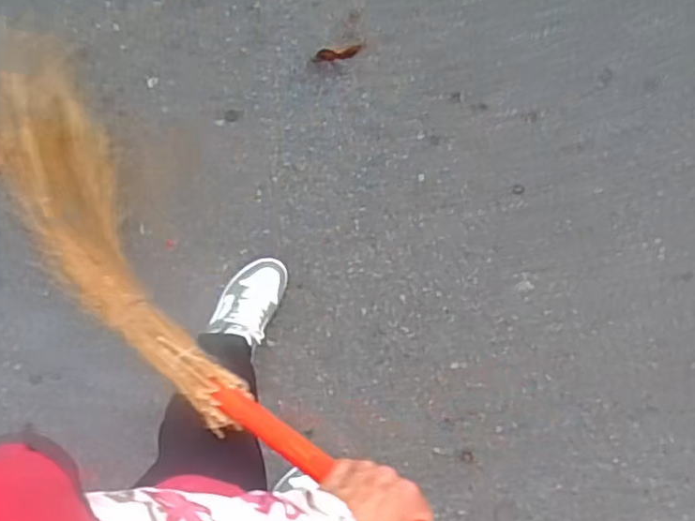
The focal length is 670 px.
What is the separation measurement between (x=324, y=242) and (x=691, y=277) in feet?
2.145

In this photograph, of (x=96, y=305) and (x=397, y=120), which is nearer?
(x=96, y=305)

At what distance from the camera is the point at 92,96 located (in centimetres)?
116.0

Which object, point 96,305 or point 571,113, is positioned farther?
point 571,113

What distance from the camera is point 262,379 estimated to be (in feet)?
3.822

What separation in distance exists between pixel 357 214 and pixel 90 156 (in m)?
0.467

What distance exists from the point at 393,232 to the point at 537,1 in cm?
48.2

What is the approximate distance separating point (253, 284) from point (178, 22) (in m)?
0.491

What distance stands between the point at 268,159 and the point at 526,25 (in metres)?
0.512

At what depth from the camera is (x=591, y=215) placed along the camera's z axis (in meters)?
1.236

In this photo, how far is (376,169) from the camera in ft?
3.985

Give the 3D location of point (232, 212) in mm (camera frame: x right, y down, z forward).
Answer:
(-205, -85, 1181)

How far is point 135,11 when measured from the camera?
1195mm

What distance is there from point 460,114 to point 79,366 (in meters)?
0.810

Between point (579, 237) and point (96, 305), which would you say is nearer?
point (96, 305)

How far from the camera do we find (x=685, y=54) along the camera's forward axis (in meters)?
1.284

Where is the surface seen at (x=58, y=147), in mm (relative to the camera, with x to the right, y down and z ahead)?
(-459, -180, 1041)

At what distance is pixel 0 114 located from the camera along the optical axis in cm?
110.7

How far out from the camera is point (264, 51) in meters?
1.211

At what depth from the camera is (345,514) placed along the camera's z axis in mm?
468

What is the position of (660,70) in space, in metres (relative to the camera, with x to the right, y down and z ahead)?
(0.554, -0.335, 1.282)
